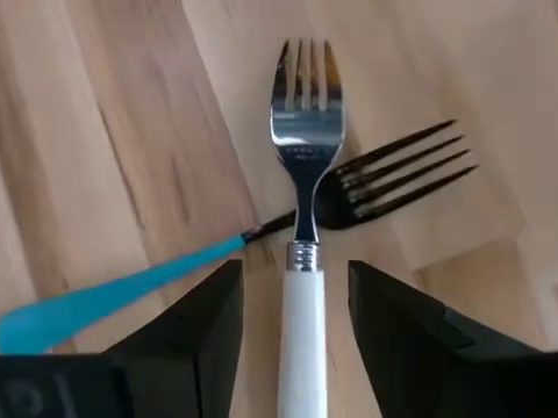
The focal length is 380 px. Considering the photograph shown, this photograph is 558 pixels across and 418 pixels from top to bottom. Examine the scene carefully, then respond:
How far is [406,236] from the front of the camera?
0.136 meters

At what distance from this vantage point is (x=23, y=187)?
13.8cm

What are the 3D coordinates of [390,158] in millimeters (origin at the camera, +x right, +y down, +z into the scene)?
(40, -18, 137)

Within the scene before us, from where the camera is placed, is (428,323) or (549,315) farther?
(549,315)

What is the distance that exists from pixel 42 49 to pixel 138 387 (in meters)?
0.154

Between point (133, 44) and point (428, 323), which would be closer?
point (428, 323)

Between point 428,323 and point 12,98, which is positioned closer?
point 428,323

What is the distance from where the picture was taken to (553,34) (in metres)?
0.141

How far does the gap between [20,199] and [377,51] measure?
0.145 m

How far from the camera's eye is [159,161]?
13.9cm

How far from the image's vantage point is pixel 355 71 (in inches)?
5.55

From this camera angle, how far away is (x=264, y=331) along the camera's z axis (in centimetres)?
13.3

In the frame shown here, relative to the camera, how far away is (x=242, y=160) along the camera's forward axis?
0.139 m

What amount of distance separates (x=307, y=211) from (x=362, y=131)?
0.124ft

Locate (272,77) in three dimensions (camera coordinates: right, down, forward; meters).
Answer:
(-0.003, -0.049, 0.141)

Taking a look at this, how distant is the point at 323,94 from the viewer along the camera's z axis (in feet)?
0.418

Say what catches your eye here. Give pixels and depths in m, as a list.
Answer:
- teal-handled fork (116, 298): 0.134 m
- white-handled fork (302, 314): 0.126 m

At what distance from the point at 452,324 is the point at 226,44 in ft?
0.401
